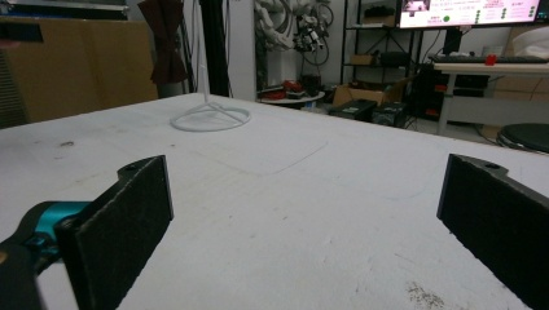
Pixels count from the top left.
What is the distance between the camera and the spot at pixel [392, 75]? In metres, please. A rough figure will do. 2.99 m
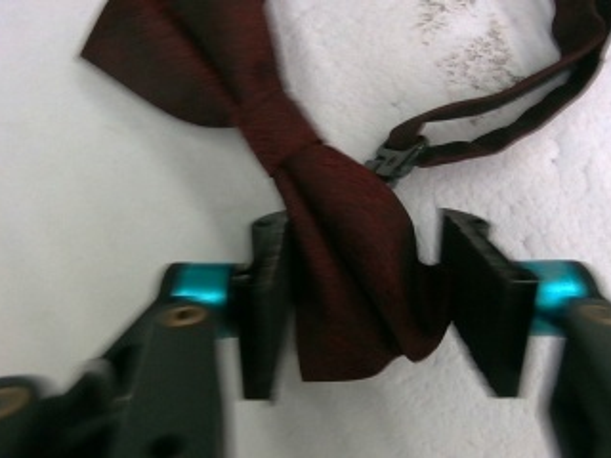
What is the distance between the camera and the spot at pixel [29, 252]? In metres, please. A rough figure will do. 0.12 m
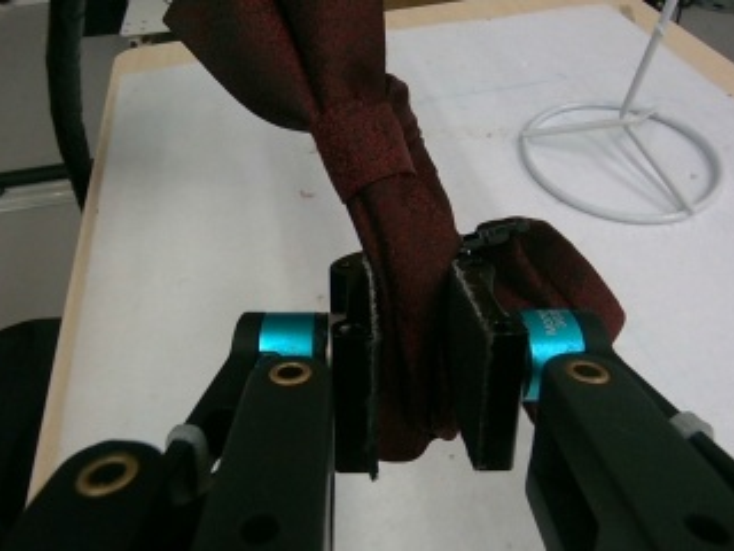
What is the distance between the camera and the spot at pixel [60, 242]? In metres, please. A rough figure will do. 1.22 m
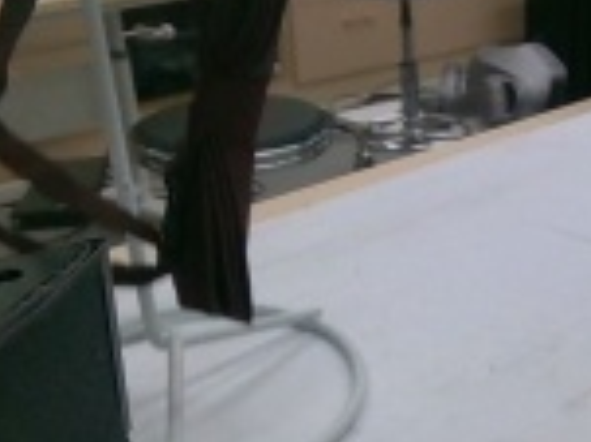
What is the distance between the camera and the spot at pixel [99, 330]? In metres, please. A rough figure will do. 0.09 m
